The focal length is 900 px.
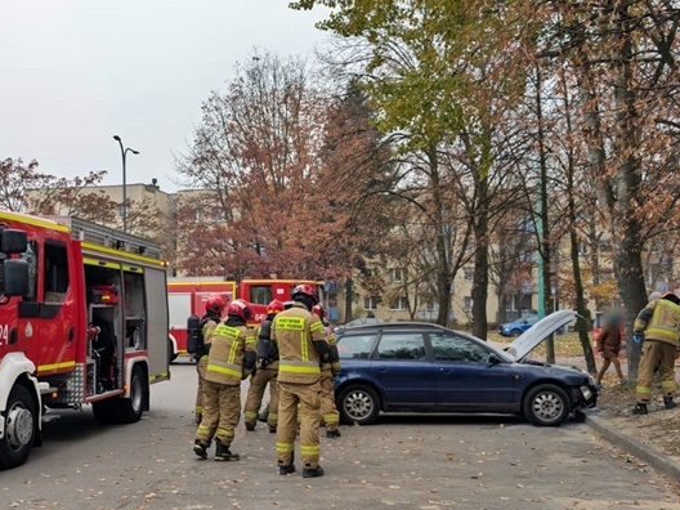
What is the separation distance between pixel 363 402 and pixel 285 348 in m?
4.21

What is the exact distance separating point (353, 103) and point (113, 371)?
20296mm

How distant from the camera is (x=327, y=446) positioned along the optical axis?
1132 cm

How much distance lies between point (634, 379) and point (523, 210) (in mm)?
7872

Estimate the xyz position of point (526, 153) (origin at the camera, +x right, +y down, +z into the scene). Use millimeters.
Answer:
(3768, -2055, 18713)

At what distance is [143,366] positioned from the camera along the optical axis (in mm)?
13831

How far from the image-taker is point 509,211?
24948mm

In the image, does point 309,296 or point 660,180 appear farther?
point 660,180

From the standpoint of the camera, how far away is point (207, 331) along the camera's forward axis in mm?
11765

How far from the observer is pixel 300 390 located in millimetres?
9234

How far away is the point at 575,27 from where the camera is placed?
10.6 metres

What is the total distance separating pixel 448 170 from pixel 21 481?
18697 mm

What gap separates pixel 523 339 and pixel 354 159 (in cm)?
1121

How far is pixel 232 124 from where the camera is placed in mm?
40176

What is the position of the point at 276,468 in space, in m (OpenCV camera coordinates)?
(-0.68, 2.27, 9.58)

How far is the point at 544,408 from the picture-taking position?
1341cm

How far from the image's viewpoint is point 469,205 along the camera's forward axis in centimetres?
2564

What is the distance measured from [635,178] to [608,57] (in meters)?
4.81

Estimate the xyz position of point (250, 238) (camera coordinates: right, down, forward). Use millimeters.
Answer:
(-3900, -701, 39131)

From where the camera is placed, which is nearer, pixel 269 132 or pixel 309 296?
pixel 309 296

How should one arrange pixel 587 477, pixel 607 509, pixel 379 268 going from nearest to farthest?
pixel 607 509, pixel 587 477, pixel 379 268

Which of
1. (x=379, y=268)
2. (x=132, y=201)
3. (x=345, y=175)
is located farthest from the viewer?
(x=379, y=268)

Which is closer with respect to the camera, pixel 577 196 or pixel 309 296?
pixel 309 296
